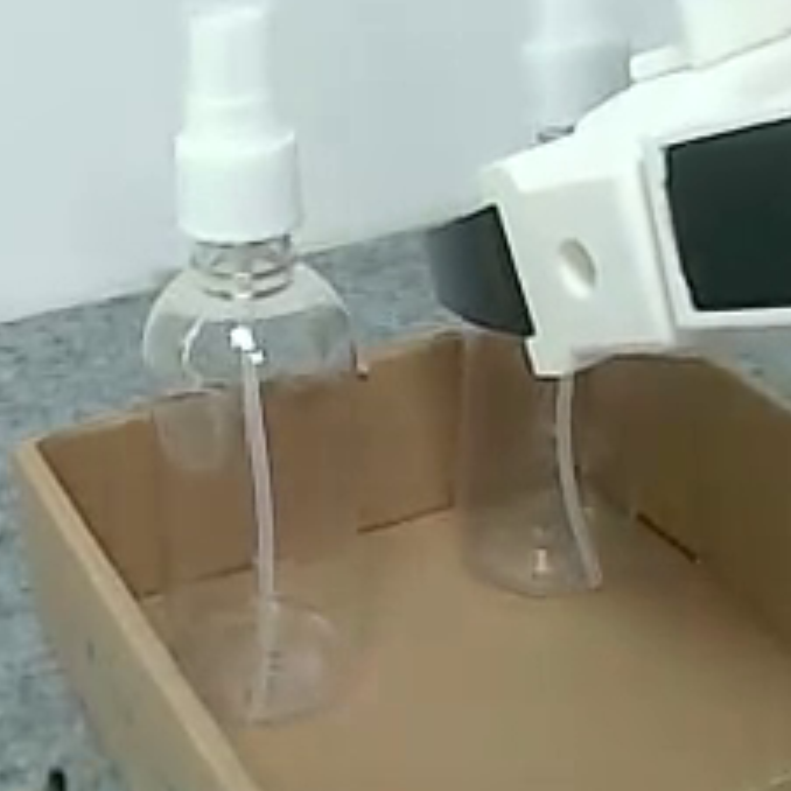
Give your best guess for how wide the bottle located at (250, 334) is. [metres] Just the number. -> 0.04
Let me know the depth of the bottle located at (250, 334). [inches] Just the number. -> 12
